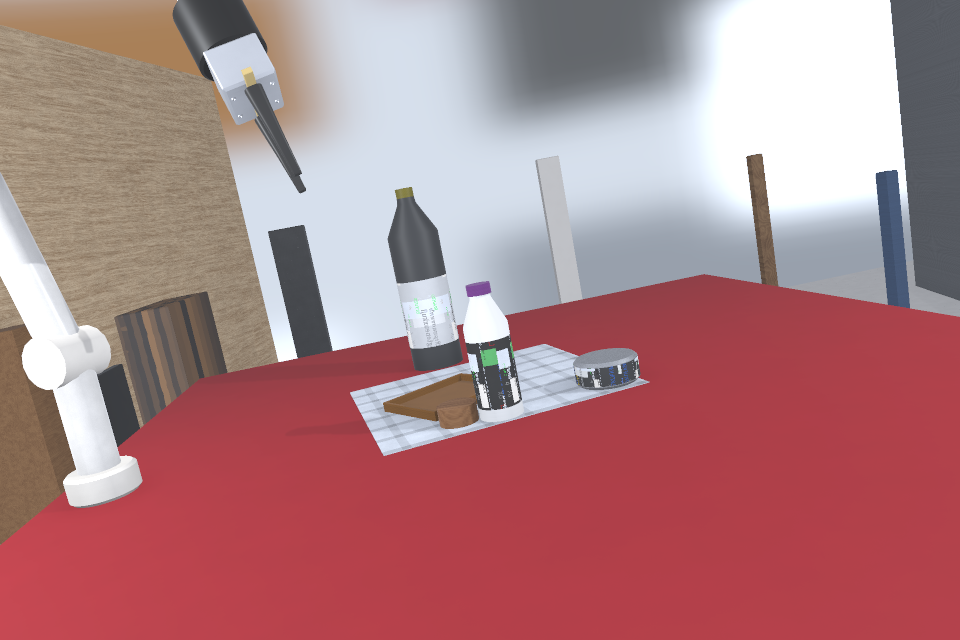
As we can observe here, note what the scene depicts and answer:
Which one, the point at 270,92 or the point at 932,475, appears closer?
the point at 932,475

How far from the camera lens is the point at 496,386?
0.854 metres

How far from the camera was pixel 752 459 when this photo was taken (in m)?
0.621

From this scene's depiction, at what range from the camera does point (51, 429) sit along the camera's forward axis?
3.261 metres

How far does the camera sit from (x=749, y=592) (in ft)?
1.425

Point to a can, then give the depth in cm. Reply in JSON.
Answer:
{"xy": [606, 369], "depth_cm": 89.9}

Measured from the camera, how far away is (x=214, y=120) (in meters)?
5.600

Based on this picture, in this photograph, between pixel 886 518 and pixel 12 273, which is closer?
pixel 886 518

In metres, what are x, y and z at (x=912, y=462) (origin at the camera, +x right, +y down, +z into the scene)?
(0.342, 0.113, 0.560)

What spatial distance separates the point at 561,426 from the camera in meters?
0.803

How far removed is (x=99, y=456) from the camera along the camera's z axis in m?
0.845

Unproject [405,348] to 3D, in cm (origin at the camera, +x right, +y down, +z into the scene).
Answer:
(-15.4, 5.9, 146.7)

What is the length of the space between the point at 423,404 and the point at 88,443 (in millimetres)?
414

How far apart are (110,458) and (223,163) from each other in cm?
523.2

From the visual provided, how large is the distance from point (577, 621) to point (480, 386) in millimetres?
440

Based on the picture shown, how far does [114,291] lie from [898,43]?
17.220 feet

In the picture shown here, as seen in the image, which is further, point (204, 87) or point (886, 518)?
point (204, 87)

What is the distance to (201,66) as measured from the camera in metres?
0.721
